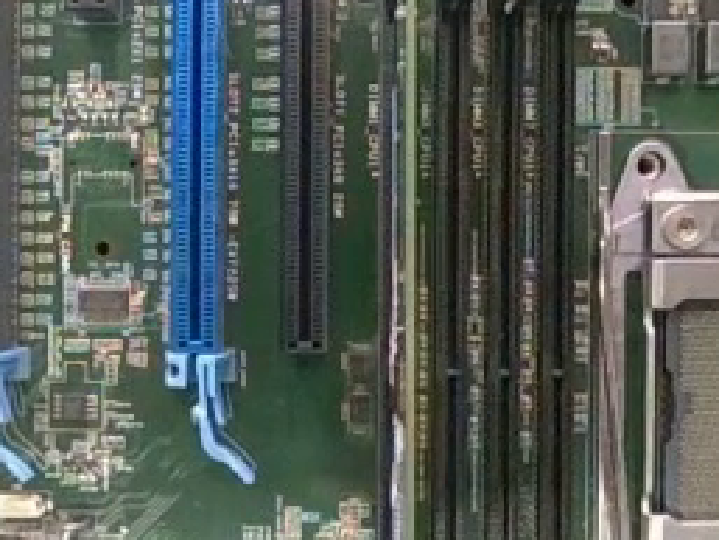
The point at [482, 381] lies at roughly 215 millimeters from the camera.
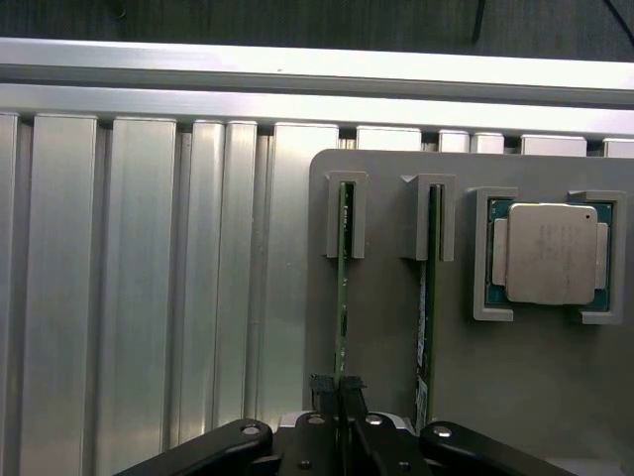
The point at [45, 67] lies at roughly 190 millimeters from the camera.
